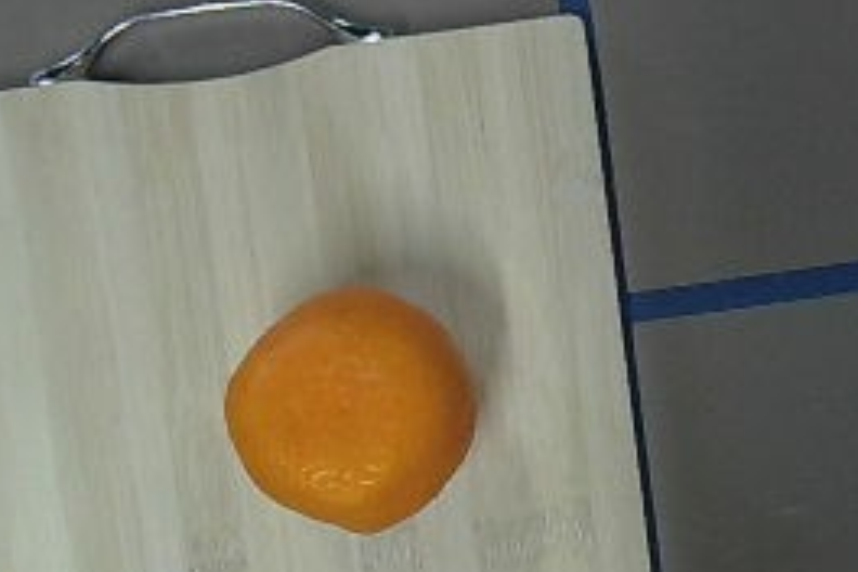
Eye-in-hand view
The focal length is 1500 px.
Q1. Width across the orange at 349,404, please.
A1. 71 millimetres

